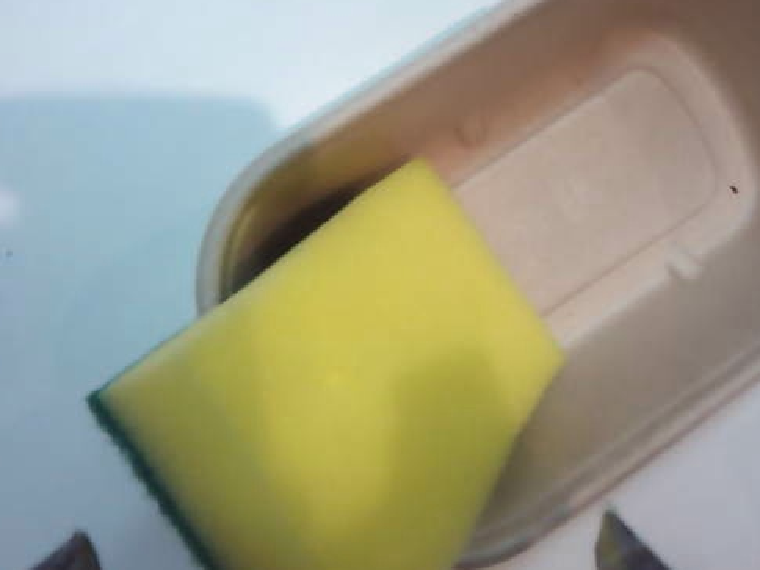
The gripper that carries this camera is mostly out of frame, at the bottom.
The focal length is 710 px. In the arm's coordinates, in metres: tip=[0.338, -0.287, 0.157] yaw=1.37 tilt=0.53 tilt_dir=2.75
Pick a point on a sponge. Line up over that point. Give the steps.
Sponge: at (323, 431)
Spot straight below the gripper: (340, 467)
Offset right in the image ≈ -0.003 m
Offset up in the image ≈ 0.006 m
Image right, in the arm's axes = (cos(yaw), sin(yaw)) = (cos(1.37), sin(1.37)) = (0.199, 0.980)
Image up, in the arm's axes = (-sin(yaw), cos(yaw)) = (-0.980, 0.199)
Move = offset right * image right + offset up * image up = -0.003 * (0.199, 0.980) + 0.006 * (-0.980, 0.199) = (-0.006, -0.002) m
Target = tip + move = (0.338, -0.287) + (-0.006, -0.002) = (0.332, -0.289) m
Distance to move = sqrt((-0.006)^2 + (-0.002)^2) = 0.006 m
Lined up already (within 0.02 m)? 0.006 < 0.02, so yes
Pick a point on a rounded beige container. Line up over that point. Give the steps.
Rounded beige container: at (663, 129)
Spot straight below the gripper: (340, 467)
Offset right in the image ≈ 0.102 m
Offset up in the image ≈ 0.087 m
Image right, in the arm's axes = (cos(yaw), sin(yaw)) = (cos(1.37), sin(1.37)) = (0.199, 0.980)
Image up, in the arm's axes = (-sin(yaw), cos(yaw)) = (-0.980, 0.199)
Move = offset right * image right + offset up * image up = 0.102 * (0.199, 0.980) + 0.087 * (-0.980, 0.199) = (-0.065, 0.117) m
Target = tip + move = (0.338, -0.287) + (-0.065, 0.117) = (0.273, -0.170) m
Distance to move = sqrt((-0.065)^2 + 0.117^2) = 0.134 m
Lined up already (within 0.02 m)? 0.134 >= 0.02, so no
